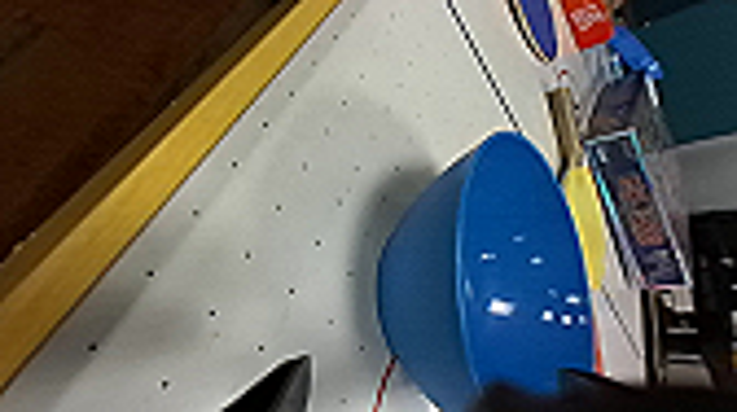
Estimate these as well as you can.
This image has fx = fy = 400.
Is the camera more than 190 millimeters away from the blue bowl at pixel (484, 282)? yes
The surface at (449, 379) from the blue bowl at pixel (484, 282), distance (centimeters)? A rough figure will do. Straight line: 12 centimeters.
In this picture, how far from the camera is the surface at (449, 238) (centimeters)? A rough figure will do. About 14 centimeters from the camera.
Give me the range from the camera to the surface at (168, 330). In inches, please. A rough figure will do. Looks like 5 inches.
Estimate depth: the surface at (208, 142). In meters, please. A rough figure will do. Looks like 0.13 meters.
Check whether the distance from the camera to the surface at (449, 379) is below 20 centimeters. yes
